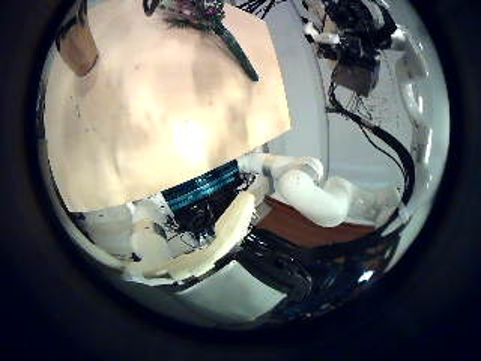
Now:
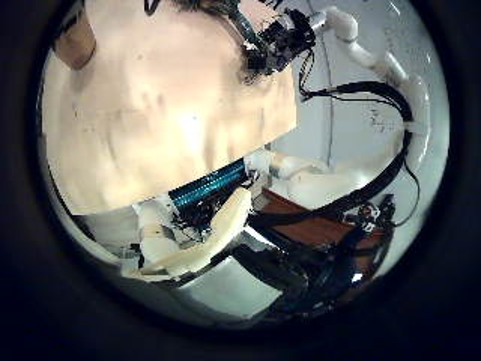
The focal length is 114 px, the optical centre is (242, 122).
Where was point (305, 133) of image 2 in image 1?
[302, 136]
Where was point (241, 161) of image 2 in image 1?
[235, 164]
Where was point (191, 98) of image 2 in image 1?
[183, 104]
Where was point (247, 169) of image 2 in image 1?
[241, 171]
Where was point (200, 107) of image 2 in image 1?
[191, 112]
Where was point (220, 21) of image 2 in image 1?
[207, 36]
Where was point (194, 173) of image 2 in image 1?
[187, 174]
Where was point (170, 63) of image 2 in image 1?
[163, 74]
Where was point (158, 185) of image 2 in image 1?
[153, 185]
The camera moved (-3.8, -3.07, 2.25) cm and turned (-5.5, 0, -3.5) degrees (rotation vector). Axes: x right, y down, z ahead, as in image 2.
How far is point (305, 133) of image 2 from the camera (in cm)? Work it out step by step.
Same point in image 1: (302, 136)
Lens distortion: too large to triangulate
Estimated depth ≈ 110.8 cm
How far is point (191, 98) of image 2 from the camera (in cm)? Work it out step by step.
Same point in image 1: (183, 104)
Lens distortion: too large to triangulate
Estimated depth ≈ 29.2 cm
